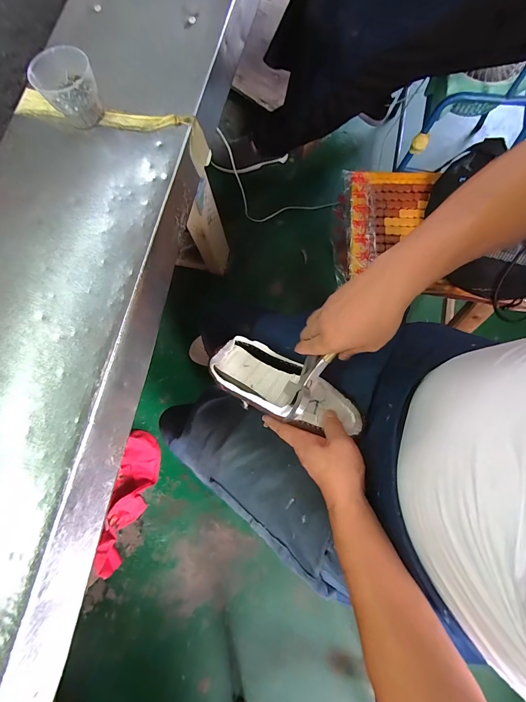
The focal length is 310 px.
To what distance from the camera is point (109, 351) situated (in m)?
0.318

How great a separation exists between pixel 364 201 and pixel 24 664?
75.9cm

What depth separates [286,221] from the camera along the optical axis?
1050 mm

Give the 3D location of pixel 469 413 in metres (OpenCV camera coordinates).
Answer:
(0.193, 0.058, 0.291)

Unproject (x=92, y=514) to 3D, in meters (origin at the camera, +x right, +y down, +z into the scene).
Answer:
(-0.169, 0.162, 0.311)

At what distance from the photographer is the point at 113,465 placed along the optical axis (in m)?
0.326

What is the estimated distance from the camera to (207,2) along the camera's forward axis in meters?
0.406

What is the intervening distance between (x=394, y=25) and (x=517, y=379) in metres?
0.705

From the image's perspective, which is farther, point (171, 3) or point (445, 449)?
point (171, 3)

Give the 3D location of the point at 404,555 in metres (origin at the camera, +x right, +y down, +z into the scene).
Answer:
(0.150, 0.217, 0.330)

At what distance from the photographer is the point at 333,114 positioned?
0.800 meters

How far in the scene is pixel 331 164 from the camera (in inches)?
44.54

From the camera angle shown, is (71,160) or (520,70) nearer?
(71,160)

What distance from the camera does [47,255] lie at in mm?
343

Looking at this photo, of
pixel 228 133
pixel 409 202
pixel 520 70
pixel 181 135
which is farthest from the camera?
pixel 228 133

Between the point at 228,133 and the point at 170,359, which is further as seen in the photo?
the point at 228,133

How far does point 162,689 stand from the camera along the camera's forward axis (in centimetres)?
80.5

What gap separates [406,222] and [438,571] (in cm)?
53.1

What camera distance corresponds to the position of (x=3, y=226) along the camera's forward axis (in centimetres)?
35.2

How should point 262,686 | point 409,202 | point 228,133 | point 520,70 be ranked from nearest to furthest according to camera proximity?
point 409,202
point 520,70
point 262,686
point 228,133

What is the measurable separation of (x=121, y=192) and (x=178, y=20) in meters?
0.259

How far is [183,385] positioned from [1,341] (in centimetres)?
68.6

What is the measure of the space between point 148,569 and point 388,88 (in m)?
1.356
